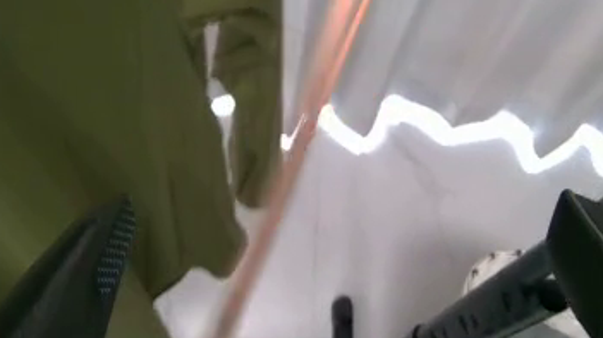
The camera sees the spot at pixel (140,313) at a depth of 20 in.
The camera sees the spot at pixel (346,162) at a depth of 51 in.
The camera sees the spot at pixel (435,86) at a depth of 50 in.
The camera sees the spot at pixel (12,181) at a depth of 10 in.
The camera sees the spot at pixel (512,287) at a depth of 15 in.
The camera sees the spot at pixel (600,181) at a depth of 54 in.
